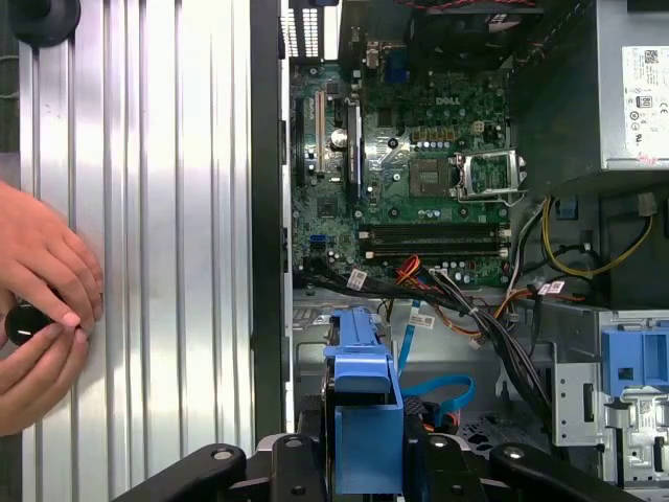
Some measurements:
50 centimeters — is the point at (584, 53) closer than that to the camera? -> Yes
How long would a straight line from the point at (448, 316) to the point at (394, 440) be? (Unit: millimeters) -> Approx. 345 millimeters
